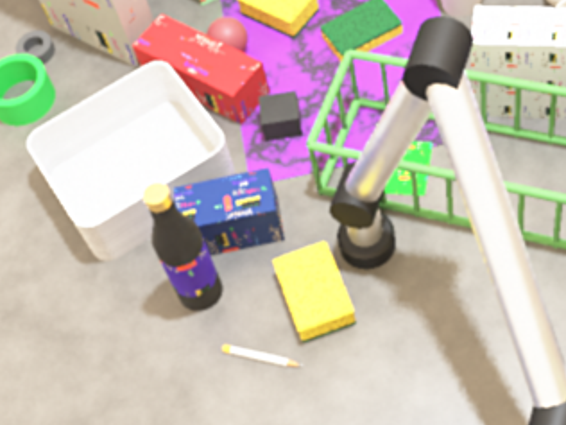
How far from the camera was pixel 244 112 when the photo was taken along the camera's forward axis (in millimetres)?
1589

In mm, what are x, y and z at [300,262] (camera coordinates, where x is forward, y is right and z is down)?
(1418, 21, 64)

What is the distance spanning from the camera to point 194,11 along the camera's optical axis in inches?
68.36

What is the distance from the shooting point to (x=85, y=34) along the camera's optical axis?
5.634 ft

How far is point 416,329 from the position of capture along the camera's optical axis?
138.1 cm

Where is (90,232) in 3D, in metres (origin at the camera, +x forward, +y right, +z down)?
(1.450, -0.251, 0.026)

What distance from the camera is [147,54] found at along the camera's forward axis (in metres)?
1.617

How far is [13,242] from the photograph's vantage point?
1553mm

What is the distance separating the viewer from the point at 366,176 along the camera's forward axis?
127.9 centimetres

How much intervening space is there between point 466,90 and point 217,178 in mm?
466

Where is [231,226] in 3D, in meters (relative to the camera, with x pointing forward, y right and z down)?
(1.439, -0.066, 0.019)

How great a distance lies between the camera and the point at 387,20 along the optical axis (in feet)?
5.341

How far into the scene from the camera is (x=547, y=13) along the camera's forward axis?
1.427 metres
